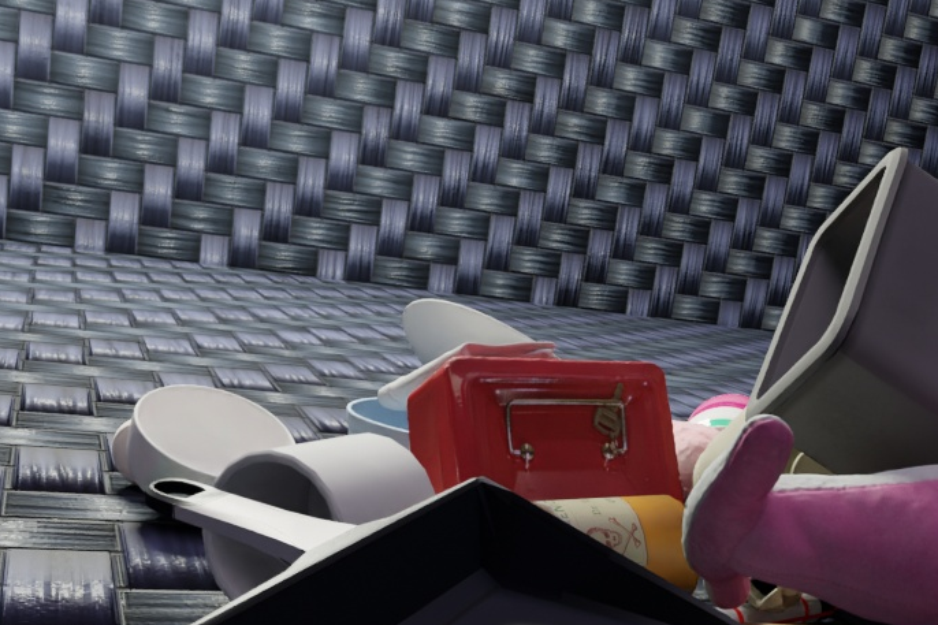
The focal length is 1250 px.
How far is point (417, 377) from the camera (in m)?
0.829
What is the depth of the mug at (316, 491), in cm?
68.0
